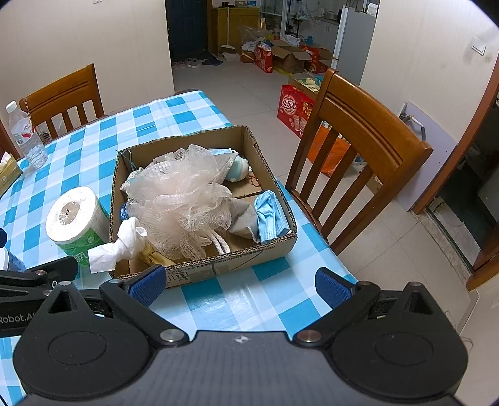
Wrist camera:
shallower of the cardboard box at pixel <290, 58> and the toilet paper roll	toilet paper roll
Euclidean the cardboard box at pixel <290, 58>–the grey cloth at pixel <245, 220> (inches)	116
